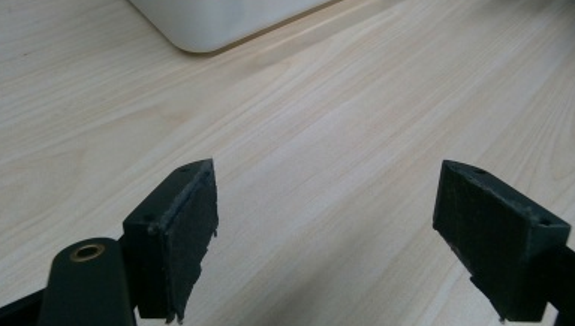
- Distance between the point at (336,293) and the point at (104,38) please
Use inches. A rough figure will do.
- 9 inches
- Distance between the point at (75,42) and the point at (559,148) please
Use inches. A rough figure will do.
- 13 inches
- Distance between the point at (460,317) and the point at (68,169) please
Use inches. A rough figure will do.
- 8 inches
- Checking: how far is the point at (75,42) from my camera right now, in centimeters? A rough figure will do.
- 22 centimeters
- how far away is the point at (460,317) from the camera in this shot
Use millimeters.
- 139 millimeters
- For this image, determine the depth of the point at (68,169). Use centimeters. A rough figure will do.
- 17 centimeters
